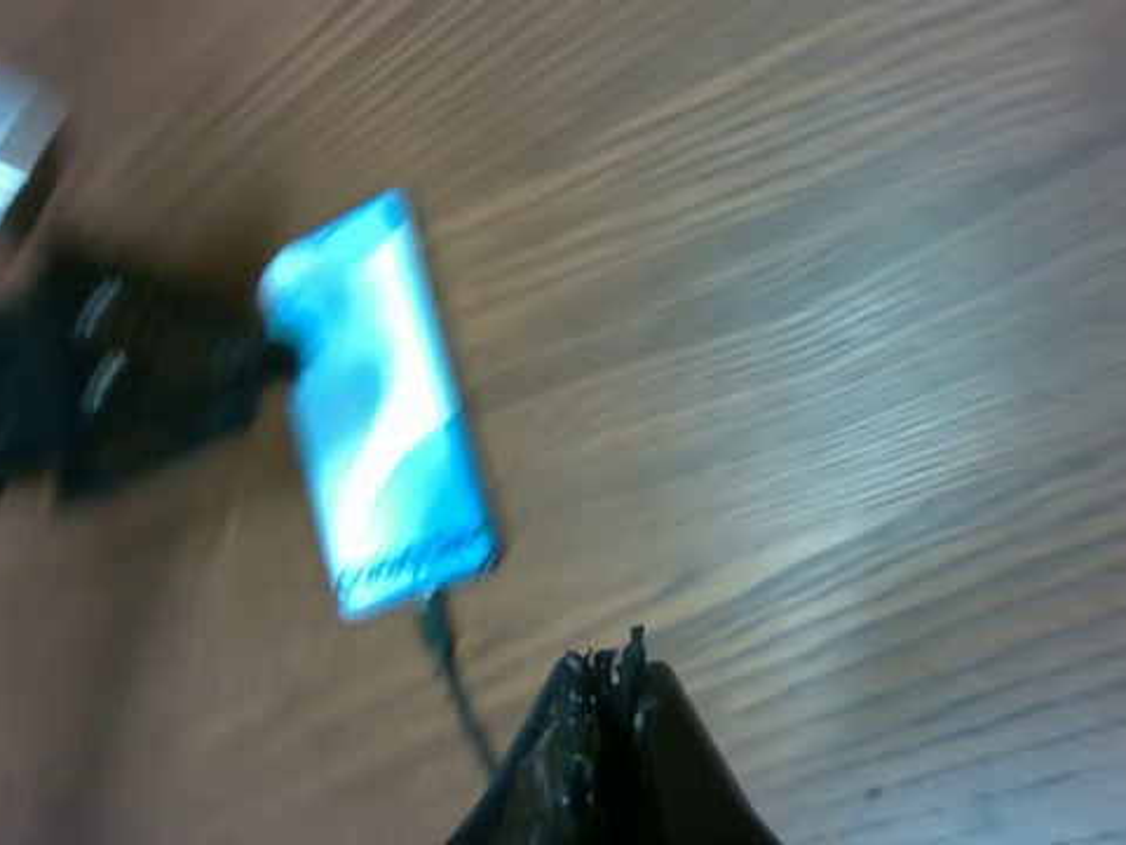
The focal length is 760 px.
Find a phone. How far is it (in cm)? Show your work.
Position in the image: (407, 526)
Opposite edges: (324, 226), (424, 596)
Size in the image = √((424 - 324)² + (596 - 226)²) = 383 px
Physical size ≈ 15.9 cm
Depth = focal length · physical size / size in the image = 760 · 15.9 / 383 = 31.6 cm
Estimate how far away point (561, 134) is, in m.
0.292
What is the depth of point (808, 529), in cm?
25.0
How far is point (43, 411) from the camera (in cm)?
23.7
